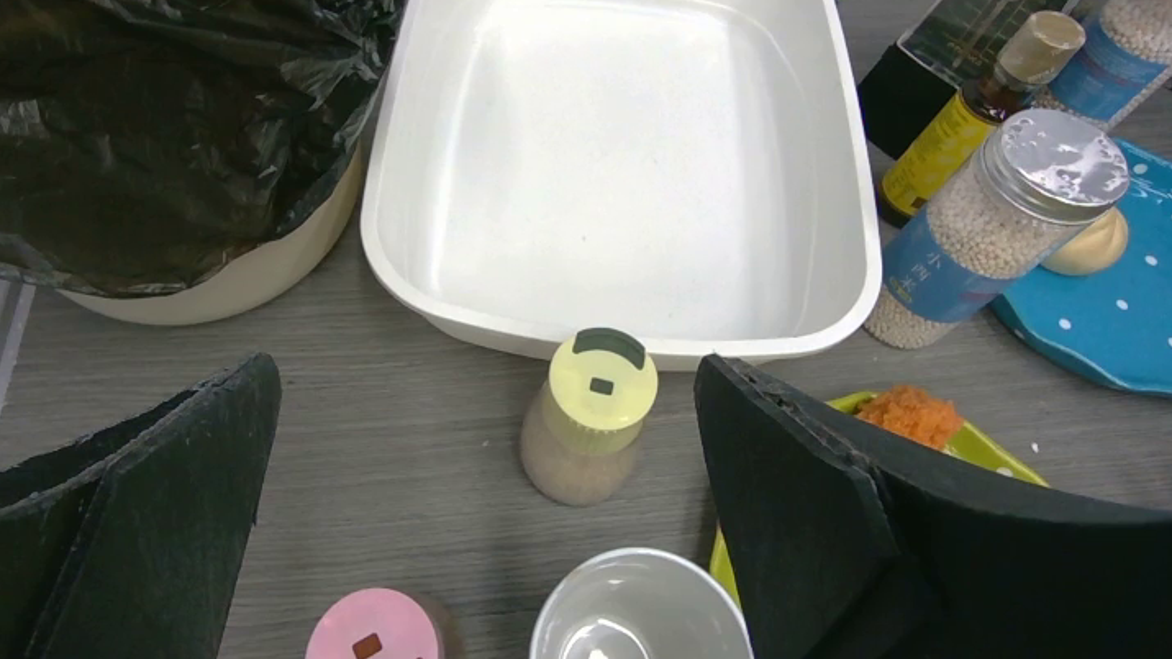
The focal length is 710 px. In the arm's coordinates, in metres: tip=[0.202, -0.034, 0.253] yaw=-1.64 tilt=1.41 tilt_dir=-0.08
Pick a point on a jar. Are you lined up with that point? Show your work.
Jar: at (1040, 182)
Going straight down, the gripper lands at: (487, 565)
Offset right in the image ≈ 0.239 m
Offset up in the image ≈ 0.132 m
Image right, in the arm's axes = (cos(yaw), sin(yaw)) = (cos(-1.64), sin(-1.64)) = (-0.069, -0.998)
Image up, in the arm's axes = (-sin(yaw), cos(yaw)) = (0.998, -0.069)
Move = offset right * image right + offset up * image up = 0.239 * (-0.069, -0.998) + 0.132 * (0.998, -0.069) = (0.115, -0.248) m
Target = tip + move = (0.202, -0.034) + (0.115, -0.248) = (0.317, -0.282) m
Distance to move = sqrt(0.115^2 + (-0.248)^2) = 0.273 m
Lined up (within 0.02 m)? 0.273 >= 0.02, so no
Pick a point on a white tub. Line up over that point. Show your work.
White tub: at (620, 174)
Going straight down, the gripper lands at: (487, 565)
Offset right in the image ≈ 0.088 m
Offset up in the image ≈ 0.251 m
Image right, in the arm's axes = (cos(yaw), sin(yaw)) = (cos(-1.64), sin(-1.64)) = (-0.069, -0.998)
Image up, in the arm's axes = (-sin(yaw), cos(yaw)) = (0.998, -0.069)
Move = offset right * image right + offset up * image up = 0.088 * (-0.069, -0.998) + 0.251 * (0.998, -0.069) = (0.244, -0.105) m
Target = tip + move = (0.202, -0.034) + (0.244, -0.105) = (0.446, -0.139) m
Distance to move = sqrt(0.244^2 + (-0.105)^2) = 0.266 m
Already lined up (within 0.02 m)? 0.266 >= 0.02, so no
